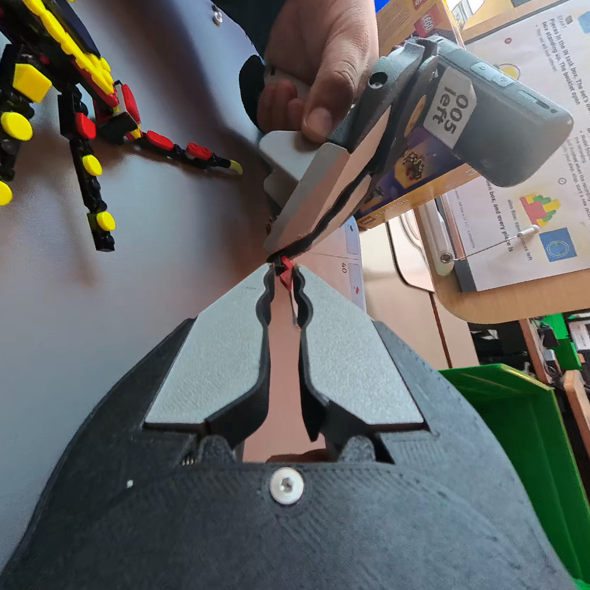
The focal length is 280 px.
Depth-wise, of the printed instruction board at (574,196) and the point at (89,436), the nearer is the point at (89,436).
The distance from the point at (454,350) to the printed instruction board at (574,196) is 10 inches.
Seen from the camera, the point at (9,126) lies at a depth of 4 inches.
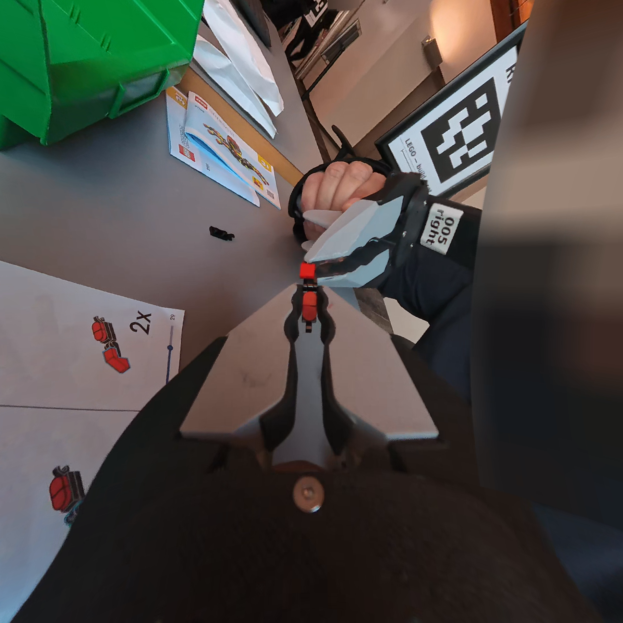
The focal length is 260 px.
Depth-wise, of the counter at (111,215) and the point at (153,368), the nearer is the point at (153,368).
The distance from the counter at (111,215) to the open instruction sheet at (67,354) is 4 inches.
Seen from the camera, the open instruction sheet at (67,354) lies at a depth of 5 inches.
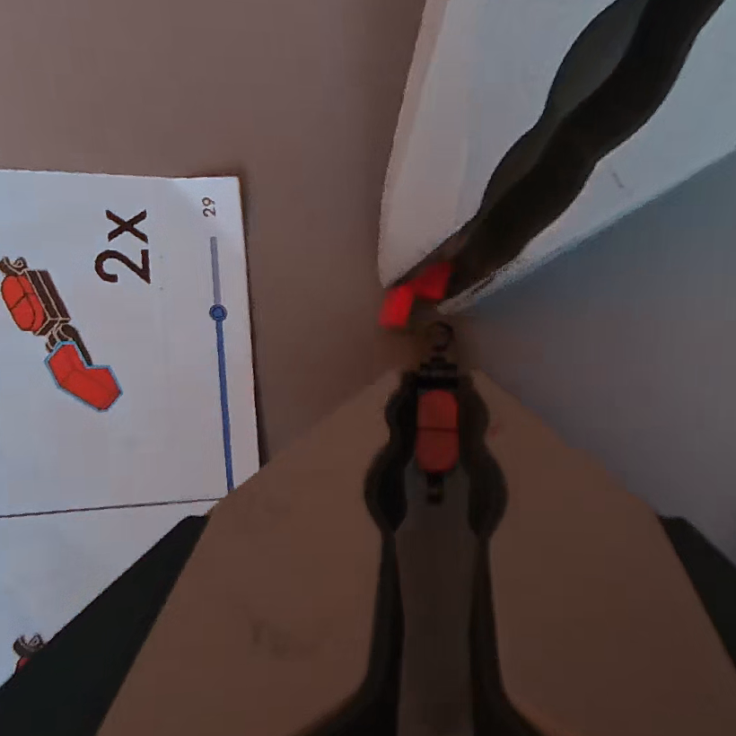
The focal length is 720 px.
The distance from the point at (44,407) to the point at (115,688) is 3 inches.
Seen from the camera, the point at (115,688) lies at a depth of 3 inches.
